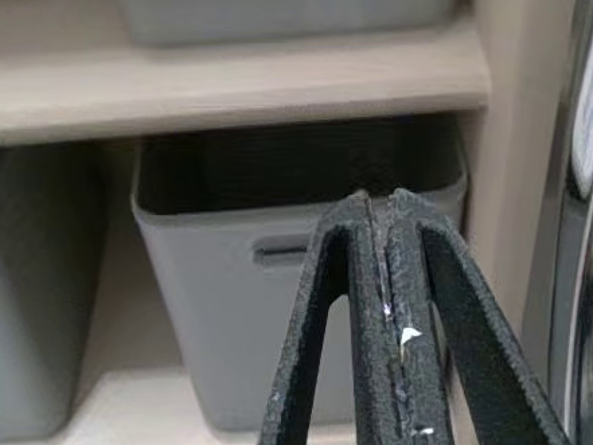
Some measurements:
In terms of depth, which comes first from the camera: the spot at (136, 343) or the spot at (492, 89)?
spot at (492, 89)
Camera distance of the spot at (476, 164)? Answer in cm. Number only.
61.3
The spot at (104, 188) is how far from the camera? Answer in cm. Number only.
102.8
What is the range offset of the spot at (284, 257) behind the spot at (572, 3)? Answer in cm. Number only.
21.6
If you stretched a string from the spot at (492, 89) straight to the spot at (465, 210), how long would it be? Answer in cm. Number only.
14.3
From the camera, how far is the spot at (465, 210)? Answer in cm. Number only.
66.8
